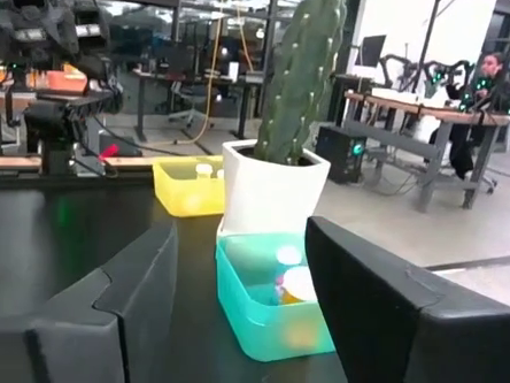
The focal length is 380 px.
**wrist cam: the teal bin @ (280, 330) above or below the jaws' center line, how far**
down by 18cm

**Give the lateral move that would center the gripper on the teal bin.**
right by 5cm

**What's the along-axis gap between the gripper tips and the teal bin?**
15cm

